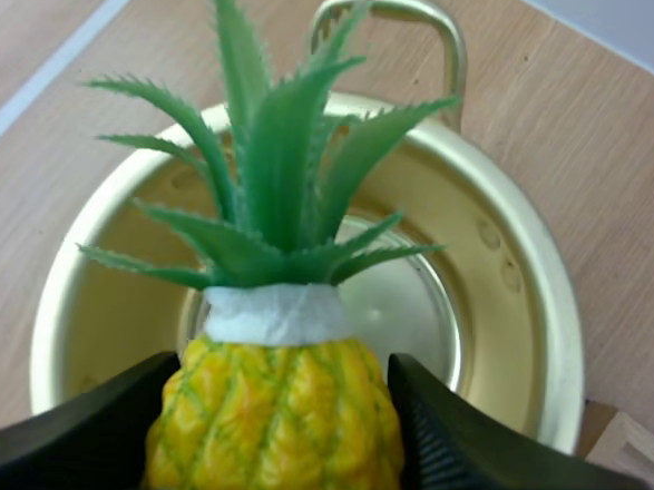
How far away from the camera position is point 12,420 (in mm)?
201

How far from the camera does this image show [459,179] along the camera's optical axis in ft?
0.43

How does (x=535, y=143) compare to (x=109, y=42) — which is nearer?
(x=535, y=143)

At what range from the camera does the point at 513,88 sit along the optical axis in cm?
21.2

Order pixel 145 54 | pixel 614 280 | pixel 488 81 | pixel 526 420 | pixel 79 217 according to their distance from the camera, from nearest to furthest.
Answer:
pixel 526 420
pixel 79 217
pixel 614 280
pixel 488 81
pixel 145 54

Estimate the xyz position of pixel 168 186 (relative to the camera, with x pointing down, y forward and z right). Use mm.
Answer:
(-20, 149, -54)

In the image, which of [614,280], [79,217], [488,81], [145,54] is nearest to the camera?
[79,217]

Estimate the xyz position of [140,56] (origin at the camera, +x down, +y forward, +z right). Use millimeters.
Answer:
(-104, 240, -103)

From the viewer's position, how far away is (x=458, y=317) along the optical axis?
0.18 meters

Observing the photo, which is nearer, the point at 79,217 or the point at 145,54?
the point at 79,217

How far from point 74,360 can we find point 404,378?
10.6 cm

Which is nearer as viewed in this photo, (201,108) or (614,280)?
(614,280)

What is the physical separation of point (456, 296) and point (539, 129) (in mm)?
94

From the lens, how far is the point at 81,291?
0.462ft

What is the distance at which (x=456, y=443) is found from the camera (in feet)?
0.23

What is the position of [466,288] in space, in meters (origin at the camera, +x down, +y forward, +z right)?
(0.017, 0.169, 0.055)

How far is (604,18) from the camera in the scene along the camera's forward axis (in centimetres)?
21.1

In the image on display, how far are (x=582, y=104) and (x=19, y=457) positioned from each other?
242 mm

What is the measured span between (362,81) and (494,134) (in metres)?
0.07

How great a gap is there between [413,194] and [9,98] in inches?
9.24

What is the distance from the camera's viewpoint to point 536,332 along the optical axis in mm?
120

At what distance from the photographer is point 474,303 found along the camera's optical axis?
16.5 cm

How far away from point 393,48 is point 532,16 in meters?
0.07
